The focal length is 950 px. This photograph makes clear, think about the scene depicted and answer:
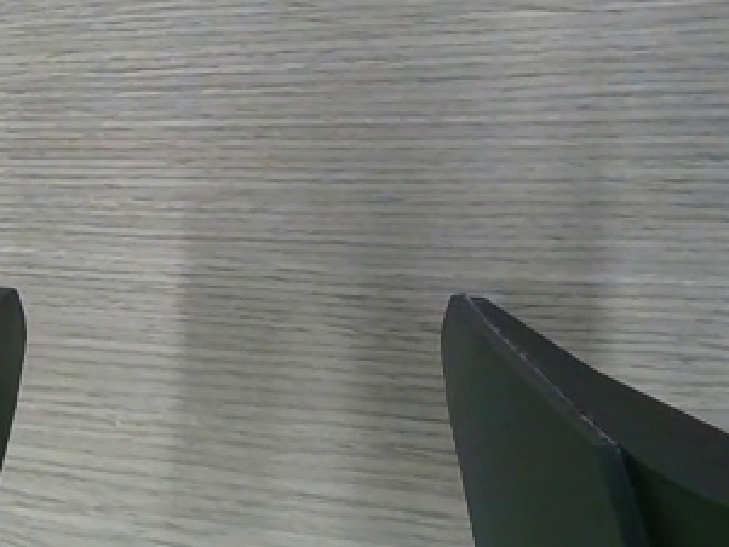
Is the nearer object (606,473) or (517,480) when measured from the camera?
(606,473)

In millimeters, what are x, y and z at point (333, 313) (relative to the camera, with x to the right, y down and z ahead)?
(-7, 8, 201)

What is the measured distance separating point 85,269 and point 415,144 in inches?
3.17

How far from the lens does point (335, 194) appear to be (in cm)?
20.1

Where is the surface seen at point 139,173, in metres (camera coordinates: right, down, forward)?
(-0.051, -0.023, 0.210)

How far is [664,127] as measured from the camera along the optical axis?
0.19 metres

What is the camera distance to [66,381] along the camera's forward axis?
0.705 ft

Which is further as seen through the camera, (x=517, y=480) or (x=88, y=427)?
(x=88, y=427)

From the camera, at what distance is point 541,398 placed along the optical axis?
0.11 meters

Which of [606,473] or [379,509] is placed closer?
[606,473]

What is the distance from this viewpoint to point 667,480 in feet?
0.26

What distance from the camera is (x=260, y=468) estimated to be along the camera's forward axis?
20.5 centimetres

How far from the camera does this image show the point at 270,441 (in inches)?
8.05

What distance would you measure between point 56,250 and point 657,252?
0.13m

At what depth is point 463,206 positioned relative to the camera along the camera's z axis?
7.68 inches

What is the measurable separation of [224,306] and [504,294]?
6.0 cm

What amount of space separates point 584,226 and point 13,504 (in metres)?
0.14

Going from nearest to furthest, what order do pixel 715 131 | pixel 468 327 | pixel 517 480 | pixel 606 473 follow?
pixel 606 473
pixel 517 480
pixel 468 327
pixel 715 131

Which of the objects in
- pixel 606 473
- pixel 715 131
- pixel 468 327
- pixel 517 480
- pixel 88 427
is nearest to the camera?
pixel 606 473

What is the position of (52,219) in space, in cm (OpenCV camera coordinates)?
(-7.3, -1.3, 21.6)

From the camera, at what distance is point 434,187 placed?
19.6cm

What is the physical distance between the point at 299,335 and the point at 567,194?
0.06 m
